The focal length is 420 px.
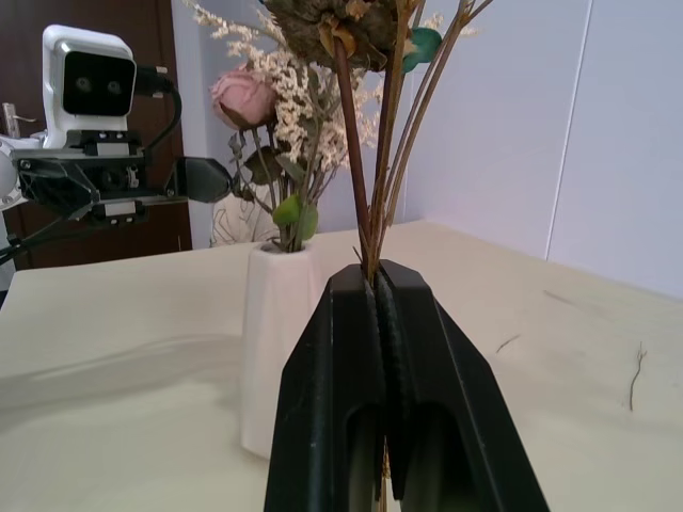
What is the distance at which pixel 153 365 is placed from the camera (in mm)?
397

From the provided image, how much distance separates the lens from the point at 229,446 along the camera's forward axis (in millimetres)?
299

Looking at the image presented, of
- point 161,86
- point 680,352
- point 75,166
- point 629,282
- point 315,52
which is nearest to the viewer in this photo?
point 315,52

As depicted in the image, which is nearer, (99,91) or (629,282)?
(99,91)

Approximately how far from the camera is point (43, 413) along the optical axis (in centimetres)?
33.1

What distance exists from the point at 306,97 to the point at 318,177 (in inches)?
1.96

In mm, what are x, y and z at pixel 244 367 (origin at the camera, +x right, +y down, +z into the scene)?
(-60, 74, 279)

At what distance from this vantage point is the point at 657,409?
34.6 cm

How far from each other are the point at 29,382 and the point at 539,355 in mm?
483

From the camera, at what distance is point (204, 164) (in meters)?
0.267

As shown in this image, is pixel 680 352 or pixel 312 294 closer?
pixel 312 294

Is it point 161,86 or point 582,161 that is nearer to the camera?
point 161,86

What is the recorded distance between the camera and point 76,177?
0.682 ft

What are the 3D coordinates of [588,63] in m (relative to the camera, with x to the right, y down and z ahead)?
(0.361, -0.275, 0.591)

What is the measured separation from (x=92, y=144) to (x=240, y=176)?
0.092m

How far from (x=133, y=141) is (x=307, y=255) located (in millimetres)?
138

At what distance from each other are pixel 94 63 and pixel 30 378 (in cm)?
29.2

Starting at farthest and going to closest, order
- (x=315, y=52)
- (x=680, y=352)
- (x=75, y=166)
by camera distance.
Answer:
1. (x=680, y=352)
2. (x=75, y=166)
3. (x=315, y=52)

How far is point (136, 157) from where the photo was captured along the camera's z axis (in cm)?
27.3

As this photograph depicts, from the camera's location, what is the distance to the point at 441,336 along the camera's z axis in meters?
0.068

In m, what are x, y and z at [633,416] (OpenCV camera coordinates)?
(0.243, 0.131, 0.338)

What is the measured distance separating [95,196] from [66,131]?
8.0 centimetres

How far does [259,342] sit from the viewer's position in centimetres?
26.9
